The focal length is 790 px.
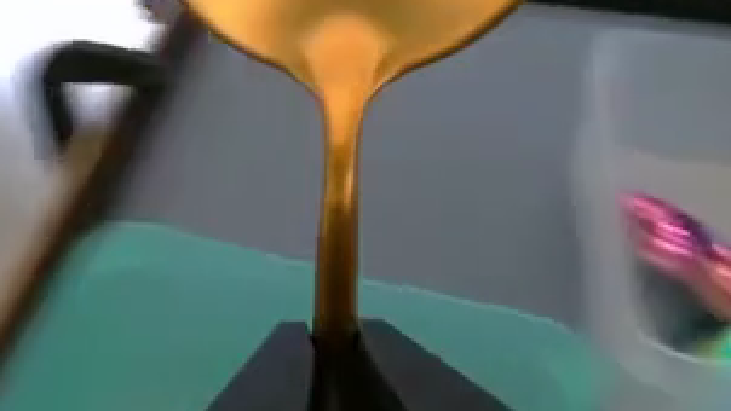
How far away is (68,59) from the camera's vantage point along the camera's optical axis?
41.8 cm

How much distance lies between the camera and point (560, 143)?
430 mm

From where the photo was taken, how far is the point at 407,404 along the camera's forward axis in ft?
0.26

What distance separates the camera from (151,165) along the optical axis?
40.2 cm

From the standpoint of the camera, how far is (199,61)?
46.1 centimetres

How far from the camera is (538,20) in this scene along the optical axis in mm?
503

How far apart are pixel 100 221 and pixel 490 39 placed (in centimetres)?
25.7

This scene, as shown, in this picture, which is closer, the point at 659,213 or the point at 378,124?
the point at 659,213

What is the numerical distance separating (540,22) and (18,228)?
4.061ft

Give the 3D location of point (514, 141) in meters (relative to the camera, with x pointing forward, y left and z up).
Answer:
(0.430, -0.077, 0.034)

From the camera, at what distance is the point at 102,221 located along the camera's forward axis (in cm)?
37.4

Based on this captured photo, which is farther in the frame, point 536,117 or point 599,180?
point 536,117

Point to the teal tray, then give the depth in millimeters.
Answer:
(129, 380), 305 millimeters

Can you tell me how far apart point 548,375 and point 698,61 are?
20.1 centimetres

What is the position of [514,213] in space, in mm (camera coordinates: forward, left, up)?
(395, -71, -4)

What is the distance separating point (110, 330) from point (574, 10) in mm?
359

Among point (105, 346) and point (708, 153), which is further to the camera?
point (708, 153)

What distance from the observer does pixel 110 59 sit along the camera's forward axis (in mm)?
419
